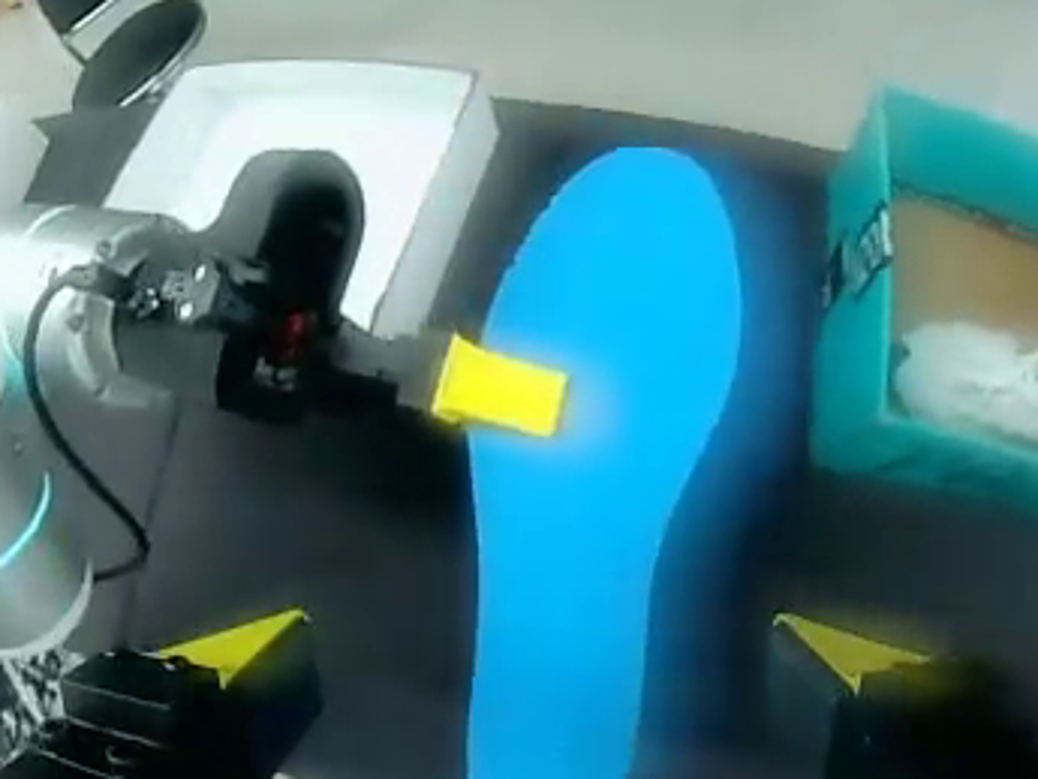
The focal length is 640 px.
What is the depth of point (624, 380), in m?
0.211
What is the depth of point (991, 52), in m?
1.485
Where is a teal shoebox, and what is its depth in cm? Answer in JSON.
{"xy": [934, 148], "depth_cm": 45.8}
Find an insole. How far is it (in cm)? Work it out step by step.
Location: (618, 296)
Edges: (470, 463), (673, 518)
Size in pixels = √((673 − 470)² + (518 − 463)²) = 210 px
True size ≈ 7.1 cm
Distance = focal length × true size ÷ size in pixels = 640 × 7.1 ÷ 210 = 21.6 cm
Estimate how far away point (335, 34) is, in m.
1.714
